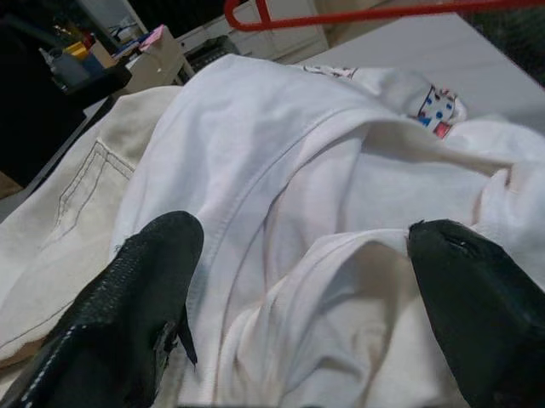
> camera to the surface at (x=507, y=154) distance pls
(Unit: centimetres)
Approximately 15.3 centimetres.
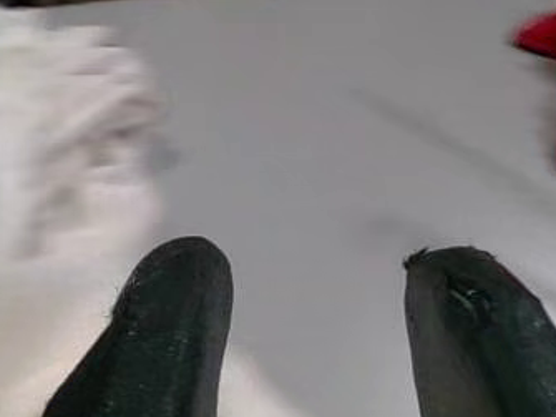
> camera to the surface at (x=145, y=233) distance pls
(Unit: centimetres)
Approximately 28.0 centimetres.
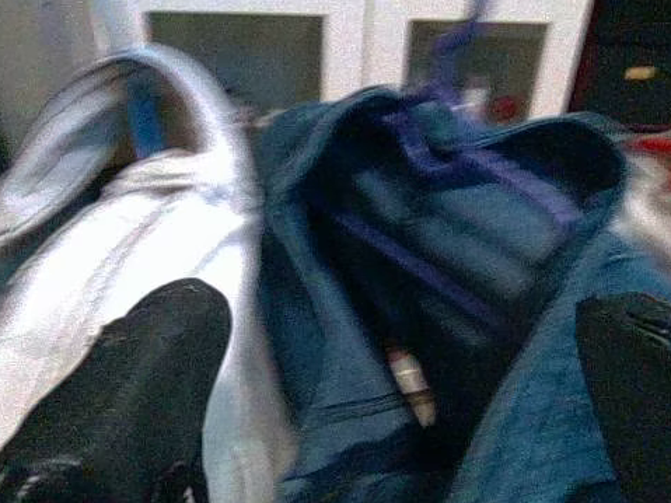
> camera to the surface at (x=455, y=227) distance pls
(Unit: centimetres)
Approximately 22.7 centimetres.
